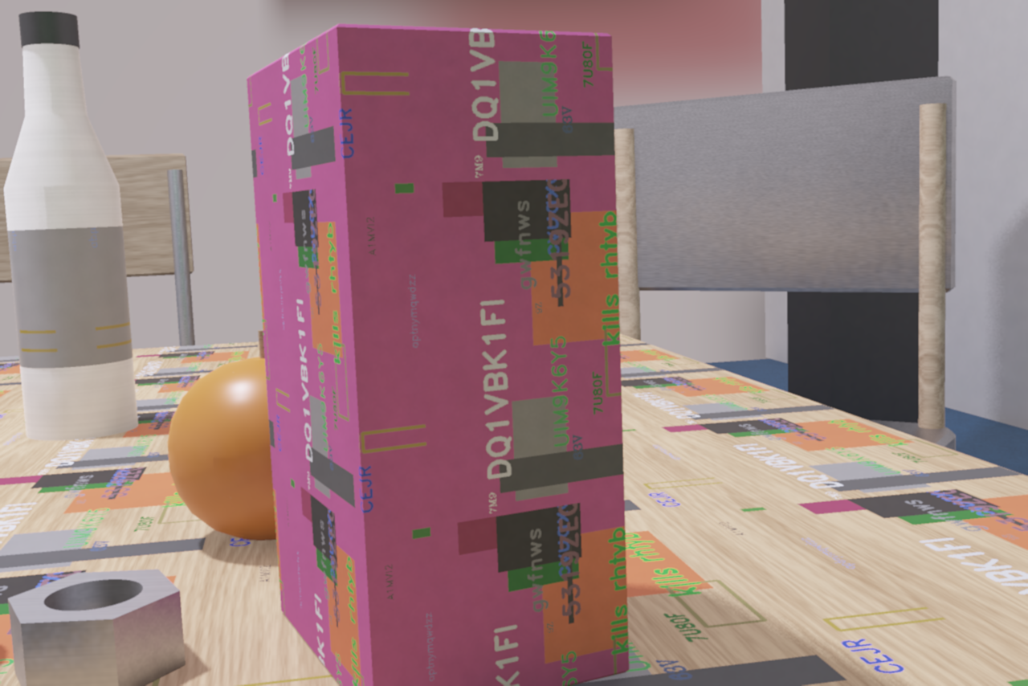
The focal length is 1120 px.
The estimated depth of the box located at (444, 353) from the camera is 25 cm.
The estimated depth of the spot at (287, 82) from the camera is 27 cm.
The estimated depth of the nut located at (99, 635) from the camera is 27 cm.
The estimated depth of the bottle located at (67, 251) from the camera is 60 cm.
